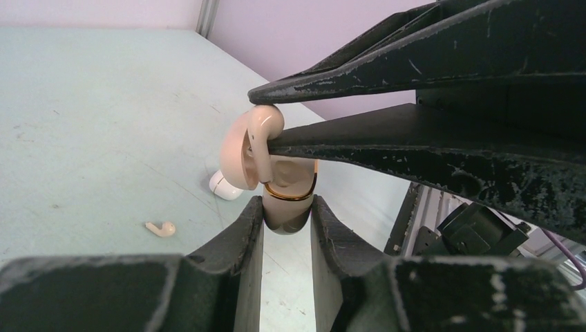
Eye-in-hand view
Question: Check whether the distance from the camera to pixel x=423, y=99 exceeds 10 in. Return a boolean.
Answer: false

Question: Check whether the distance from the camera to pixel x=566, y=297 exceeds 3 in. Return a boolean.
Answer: false

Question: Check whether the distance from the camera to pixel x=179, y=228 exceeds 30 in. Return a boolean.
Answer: false

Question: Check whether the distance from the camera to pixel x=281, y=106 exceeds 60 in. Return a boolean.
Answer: false

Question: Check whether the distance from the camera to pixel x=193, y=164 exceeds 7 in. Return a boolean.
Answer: true

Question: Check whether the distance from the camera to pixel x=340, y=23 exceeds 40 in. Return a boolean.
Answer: false

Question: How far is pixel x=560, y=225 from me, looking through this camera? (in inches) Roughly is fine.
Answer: 3

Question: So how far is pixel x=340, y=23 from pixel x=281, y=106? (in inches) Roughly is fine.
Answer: 9

